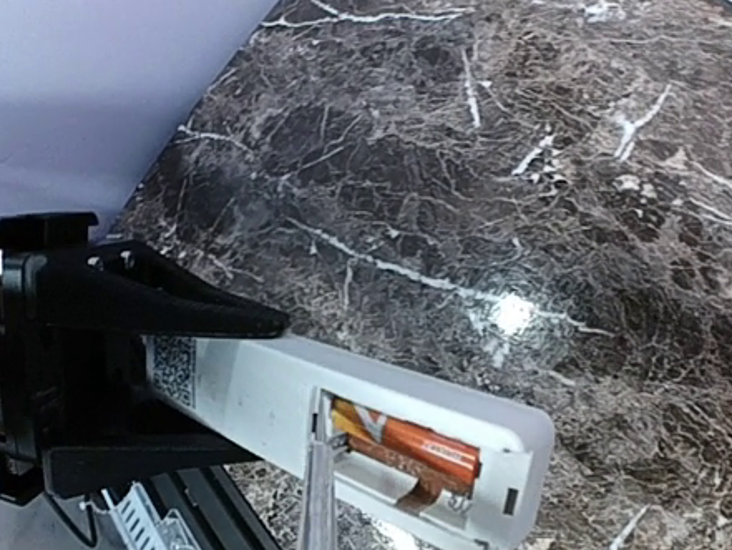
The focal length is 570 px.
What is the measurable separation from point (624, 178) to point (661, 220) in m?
0.038

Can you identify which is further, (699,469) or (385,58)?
(385,58)

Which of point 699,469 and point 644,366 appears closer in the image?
point 699,469

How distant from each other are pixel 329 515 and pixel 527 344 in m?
0.246

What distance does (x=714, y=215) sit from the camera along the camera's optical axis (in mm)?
294

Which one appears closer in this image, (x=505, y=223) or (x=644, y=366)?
(x=644, y=366)

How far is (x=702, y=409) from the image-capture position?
0.854ft

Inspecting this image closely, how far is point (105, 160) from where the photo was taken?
2.063 feet

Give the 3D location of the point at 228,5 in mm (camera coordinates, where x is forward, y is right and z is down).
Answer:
(638, -163, -335)

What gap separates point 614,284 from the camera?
31.4 cm

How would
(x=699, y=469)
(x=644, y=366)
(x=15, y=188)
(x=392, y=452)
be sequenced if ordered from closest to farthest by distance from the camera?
(x=392, y=452)
(x=699, y=469)
(x=644, y=366)
(x=15, y=188)

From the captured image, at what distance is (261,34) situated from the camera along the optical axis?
0.627 m

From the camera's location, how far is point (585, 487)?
0.277 meters

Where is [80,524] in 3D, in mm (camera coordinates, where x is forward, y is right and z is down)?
(467, -275, 241)

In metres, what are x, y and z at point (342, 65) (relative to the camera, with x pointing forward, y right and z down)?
(0.519, -0.020, -0.200)

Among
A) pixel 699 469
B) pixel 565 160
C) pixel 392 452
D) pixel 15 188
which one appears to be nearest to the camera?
pixel 392 452

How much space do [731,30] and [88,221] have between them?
1.365 feet

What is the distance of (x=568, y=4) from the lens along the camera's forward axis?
0.407 metres

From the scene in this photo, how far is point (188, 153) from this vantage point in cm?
60.3

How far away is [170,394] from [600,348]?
0.233 metres

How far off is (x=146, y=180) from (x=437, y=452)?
595 mm

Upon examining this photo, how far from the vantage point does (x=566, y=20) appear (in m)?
0.403

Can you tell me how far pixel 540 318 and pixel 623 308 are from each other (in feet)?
0.167
